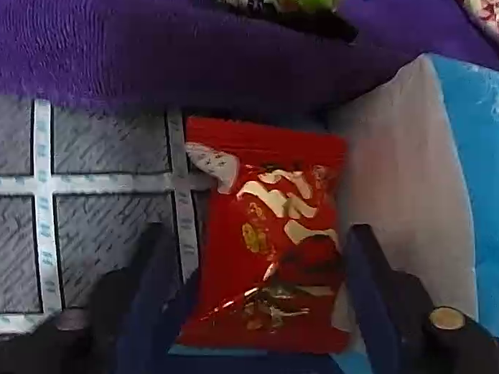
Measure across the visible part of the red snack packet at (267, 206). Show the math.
Real size ~ 6.5 cm
Endpoints: (262, 350), (270, 126)
Size in the image = sqrt((270 - 262)**2 + (350 - 126)**2) = 224 px
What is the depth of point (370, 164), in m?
0.136
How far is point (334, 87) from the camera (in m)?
0.136
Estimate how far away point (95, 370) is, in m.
0.069
